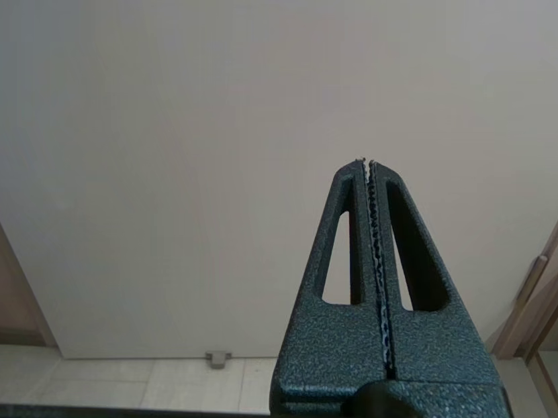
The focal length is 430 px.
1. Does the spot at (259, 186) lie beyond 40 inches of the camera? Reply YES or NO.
NO
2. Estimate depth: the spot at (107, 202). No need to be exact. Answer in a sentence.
The spot at (107, 202) sits 28 inches from the camera.
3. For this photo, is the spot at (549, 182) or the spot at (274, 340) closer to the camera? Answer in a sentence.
Checking the spot at (549, 182) against the spot at (274, 340), the one with less depth is the spot at (549, 182).
